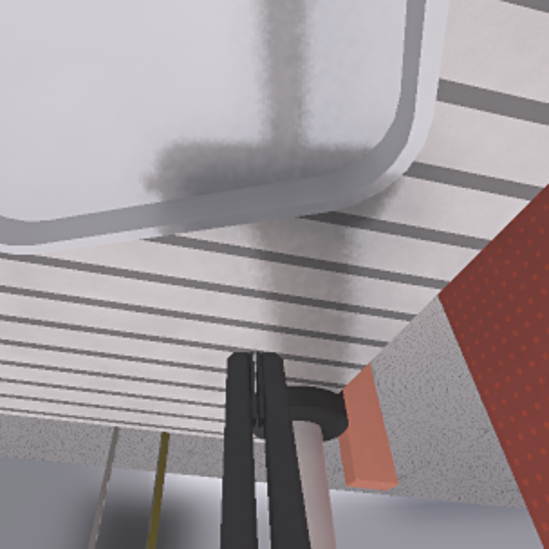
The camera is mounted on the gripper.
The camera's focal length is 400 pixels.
Estimate the camera's range to point (533, 71). (Unit: inches) Number only. 6.0
Tell me the distance from the camera to point (329, 374). (Unit: inches) Number only. 13.6
I want to know how far point (336, 219) is from the camera. (Unit: inches) Number only. 8.1
farther from camera: point (418, 6) or point (0, 284)? point (0, 284)
What's the camera depth reading for point (109, 325) (inches)? Number only. 10.9
